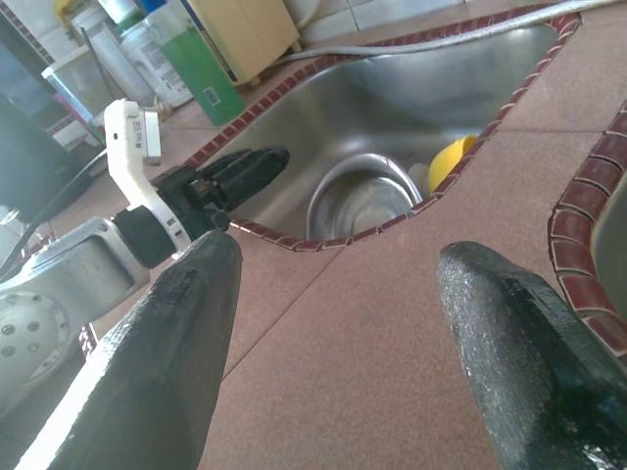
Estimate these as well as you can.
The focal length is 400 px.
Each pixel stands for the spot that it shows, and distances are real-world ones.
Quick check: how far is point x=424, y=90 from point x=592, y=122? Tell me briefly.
Point x=424, y=90 and point x=592, y=122 sit about 31.4 cm from each other.

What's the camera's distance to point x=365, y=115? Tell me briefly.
Point x=365, y=115 sits 61.8 cm from the camera.

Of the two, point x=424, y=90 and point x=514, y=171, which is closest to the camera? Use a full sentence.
Comparing how far point x=424, y=90 and point x=514, y=171 are from the camera, the nearer is point x=514, y=171.

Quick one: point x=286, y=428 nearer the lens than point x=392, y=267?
yes

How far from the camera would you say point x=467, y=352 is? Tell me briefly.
The camera depth at point x=467, y=352 is 8.5 cm.

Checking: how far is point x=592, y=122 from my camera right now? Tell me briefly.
Point x=592, y=122 is at a depth of 22.1 cm.

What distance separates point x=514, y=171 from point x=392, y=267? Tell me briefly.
The straight-line distance between point x=514, y=171 and point x=392, y=267 is 9.0 cm.

